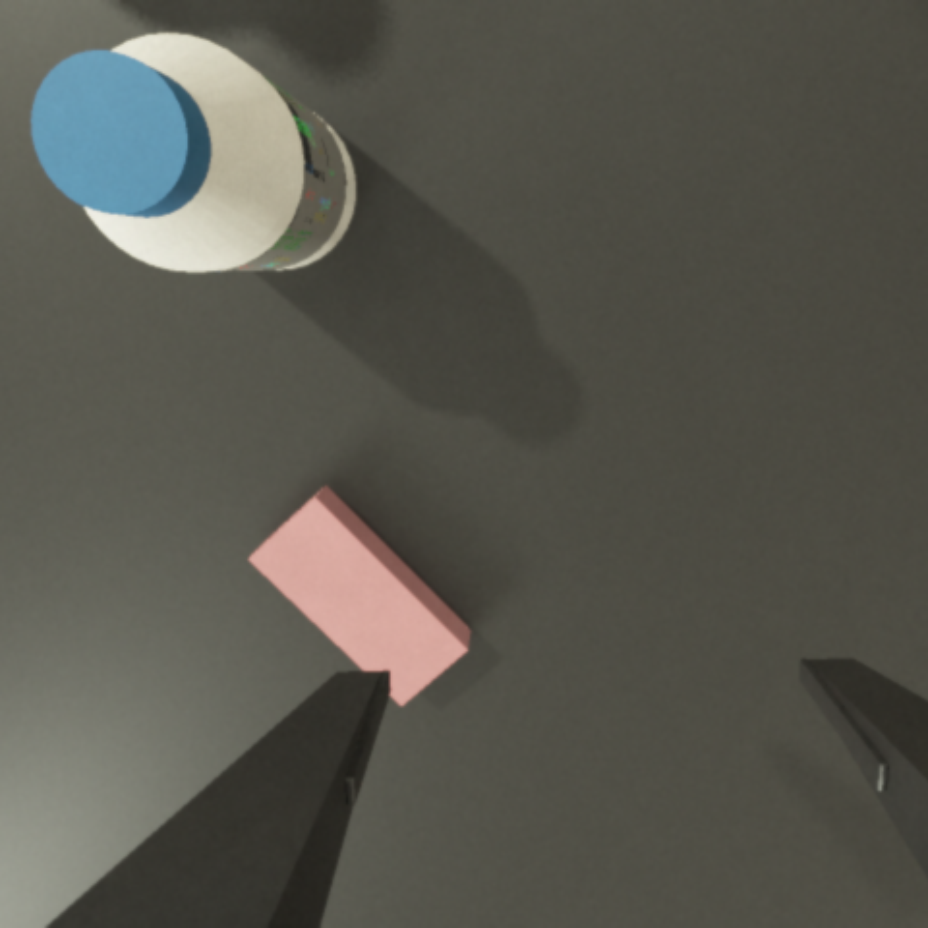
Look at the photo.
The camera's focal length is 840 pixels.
[request] Estimate the left/right move needed to align the gripper with the block near (362,594). Use cm.
[reply] 6.7 cm to the left
[request] What depth would a depth sensor at the camera report for the block near (362,594)? Use cm.
[reply] around 28.6 cm
[request] For the next grasp on the bottle near (192,157), shift left or shift right?
[reply] left
[request] Where's pixel (99,787) relative to the claw, left or right?
[reply] left
[request] What is pixel (161,689)'s position relative to the fingertips, in the tool frame? Use cm.
[reply] 14.6 cm to the left, 7.9 cm down, 15.3 cm forward
[request] What's the distance between the gripper's fingertips and pixel (97,294)? Use cm.
[reply] around 22.3 cm
